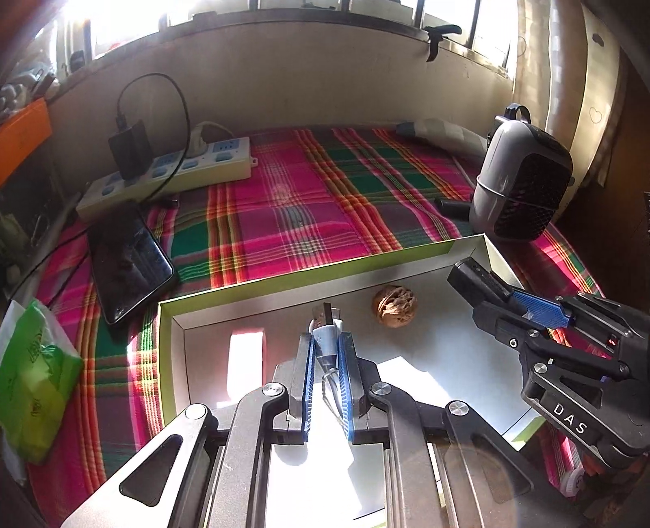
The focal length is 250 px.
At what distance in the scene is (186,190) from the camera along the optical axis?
24.5 centimetres

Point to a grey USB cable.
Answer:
(325, 337)

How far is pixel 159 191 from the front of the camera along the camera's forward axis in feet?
0.766

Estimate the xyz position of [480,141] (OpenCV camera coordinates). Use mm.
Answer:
(259, -223, 313)

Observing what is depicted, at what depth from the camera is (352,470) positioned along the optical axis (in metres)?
0.107

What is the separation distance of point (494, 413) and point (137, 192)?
1.325 feet

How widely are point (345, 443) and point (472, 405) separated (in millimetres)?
88

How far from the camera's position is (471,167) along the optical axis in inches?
13.33

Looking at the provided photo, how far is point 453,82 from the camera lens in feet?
1.113

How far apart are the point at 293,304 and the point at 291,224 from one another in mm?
82

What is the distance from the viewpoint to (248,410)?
66 mm

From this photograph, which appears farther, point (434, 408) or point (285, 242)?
point (285, 242)

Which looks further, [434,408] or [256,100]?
[256,100]

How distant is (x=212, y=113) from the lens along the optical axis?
0.988 ft

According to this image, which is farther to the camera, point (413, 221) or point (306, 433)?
point (413, 221)

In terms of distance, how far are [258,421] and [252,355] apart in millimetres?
63

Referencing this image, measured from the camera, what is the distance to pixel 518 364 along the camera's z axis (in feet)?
0.477

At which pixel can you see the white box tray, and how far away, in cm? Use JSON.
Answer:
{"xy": [309, 272], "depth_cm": 14.4}

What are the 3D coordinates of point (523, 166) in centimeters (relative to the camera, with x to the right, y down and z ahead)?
(17.0, -9.4, 14.9)
